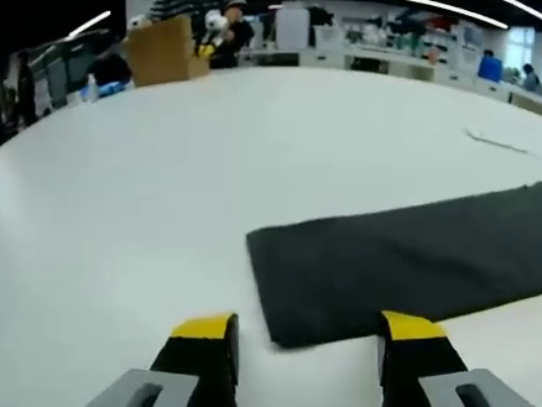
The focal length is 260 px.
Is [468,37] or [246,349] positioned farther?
[468,37]

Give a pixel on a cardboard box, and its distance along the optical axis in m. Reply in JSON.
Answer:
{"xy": [163, 52], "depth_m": 0.806}

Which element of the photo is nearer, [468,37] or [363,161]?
[363,161]

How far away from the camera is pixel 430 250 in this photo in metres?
0.16

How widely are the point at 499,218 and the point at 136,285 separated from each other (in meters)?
0.31

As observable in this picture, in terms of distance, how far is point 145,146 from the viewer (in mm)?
387

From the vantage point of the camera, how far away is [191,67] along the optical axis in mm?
839

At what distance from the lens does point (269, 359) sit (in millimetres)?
116

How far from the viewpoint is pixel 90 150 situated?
0.42m

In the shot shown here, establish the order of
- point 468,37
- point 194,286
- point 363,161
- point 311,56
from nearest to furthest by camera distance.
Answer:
point 194,286 → point 363,161 → point 311,56 → point 468,37

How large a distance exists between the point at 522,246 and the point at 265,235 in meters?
0.22

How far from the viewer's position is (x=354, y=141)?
33.0 cm

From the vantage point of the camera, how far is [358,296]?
0.462 ft

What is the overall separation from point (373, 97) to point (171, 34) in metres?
0.75

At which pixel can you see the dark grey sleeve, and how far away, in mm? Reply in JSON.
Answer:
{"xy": [420, 261], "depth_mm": 155}

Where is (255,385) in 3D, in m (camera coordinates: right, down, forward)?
(-0.010, 0.087, 0.104)

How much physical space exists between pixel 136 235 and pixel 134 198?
68mm

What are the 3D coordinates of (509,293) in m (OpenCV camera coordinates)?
(0.160, 0.063, 0.115)

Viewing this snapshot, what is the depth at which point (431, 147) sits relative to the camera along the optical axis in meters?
0.31
